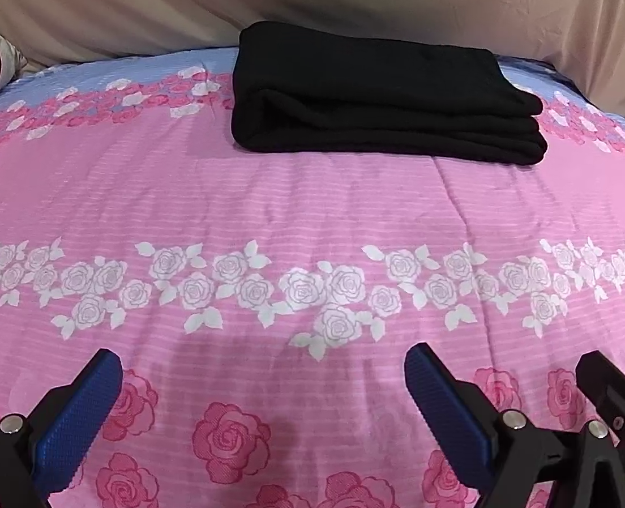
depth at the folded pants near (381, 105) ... 26.1 centimeters
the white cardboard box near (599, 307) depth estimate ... no white cardboard box in view
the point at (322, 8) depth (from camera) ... 36.3 centimeters
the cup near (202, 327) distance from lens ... not in frame
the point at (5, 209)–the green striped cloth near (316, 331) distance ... can't see any green striped cloth
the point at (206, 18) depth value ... 38.9 centimeters
